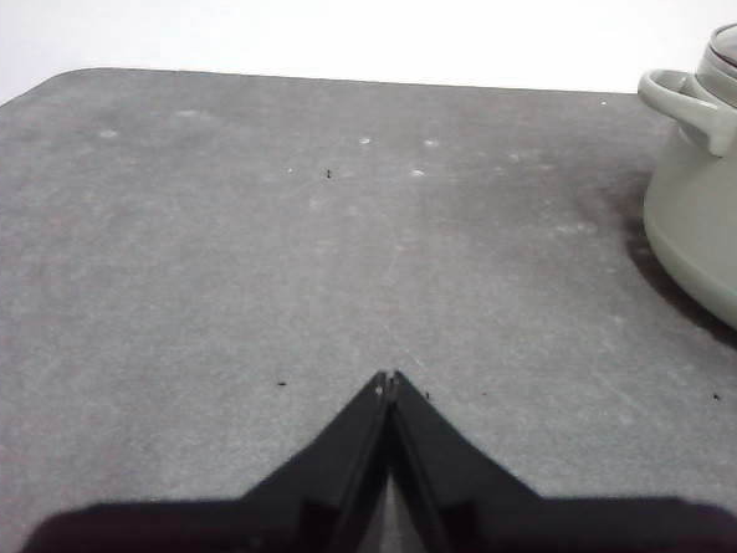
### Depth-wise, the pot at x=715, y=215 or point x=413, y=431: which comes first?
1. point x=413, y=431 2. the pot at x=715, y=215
1

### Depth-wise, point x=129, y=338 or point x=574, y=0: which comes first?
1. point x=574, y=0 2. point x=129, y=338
2

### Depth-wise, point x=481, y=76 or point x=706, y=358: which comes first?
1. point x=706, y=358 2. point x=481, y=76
1

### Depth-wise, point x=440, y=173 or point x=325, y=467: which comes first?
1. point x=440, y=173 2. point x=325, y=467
2

